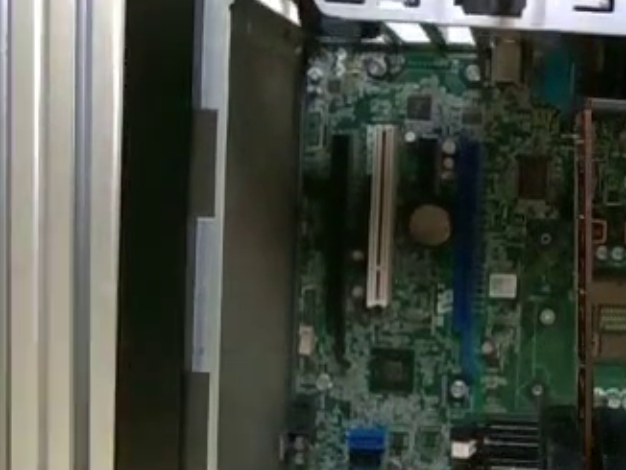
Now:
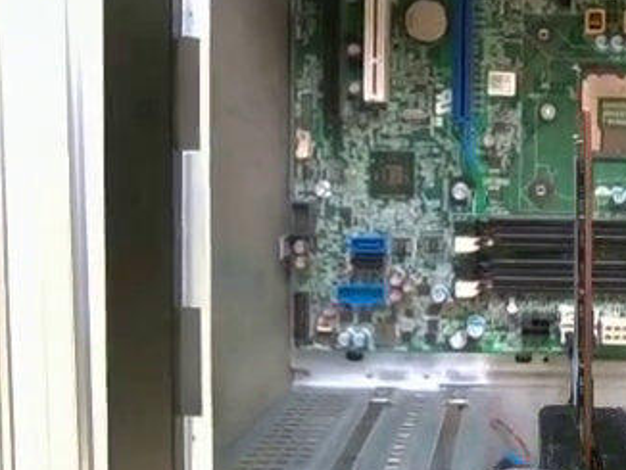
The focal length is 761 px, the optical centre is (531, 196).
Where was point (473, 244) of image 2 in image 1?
[469, 449]
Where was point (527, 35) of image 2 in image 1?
[529, 239]
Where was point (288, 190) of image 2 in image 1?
[290, 383]
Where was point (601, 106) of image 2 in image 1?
[600, 312]
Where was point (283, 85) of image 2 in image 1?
[287, 281]
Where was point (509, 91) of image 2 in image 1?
[510, 293]
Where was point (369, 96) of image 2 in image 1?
[372, 302]
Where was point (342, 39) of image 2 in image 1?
[347, 240]
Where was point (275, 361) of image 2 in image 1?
out of view
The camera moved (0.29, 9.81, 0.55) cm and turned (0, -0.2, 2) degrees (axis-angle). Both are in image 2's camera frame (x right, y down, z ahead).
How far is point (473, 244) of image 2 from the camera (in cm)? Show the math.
Same point in image 1: (469, 449)
Lens distortion: small
Corrected for the turn = (469, 449) rotated by (0, 0.2, -2) degrees = (481, 451)
Shift in y = 451 − 244 = 207 px
Pixels from centre = 451 − 196 = 255 px
Depth = (focal length × move down − pixels from centre × move ahead) / shift = (761 × 9.81 − 255 × 0.55) / 207 = (7465.41 − 140.25) / 207 = 7325.16 / 207 = 35.4 cm
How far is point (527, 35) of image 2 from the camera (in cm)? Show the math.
Same point in image 1: (529, 239)
Lens distortion: small
Corrected for the turn = (529, 239) rotated by (0, 0.2, -2) degrees = (533, 239)
Shift in y = 239 − 35 = 204 px
Pixels from centre = 239 − 196 = 43 px
Depth = (focal length × move down − pixels from centre × move ahead) / shift = (761 × 9.81 − 43 × 0.55) / 204 = (7465.41 − 23.65) / 204 = 7441.76 / 204 = 36.5 cm
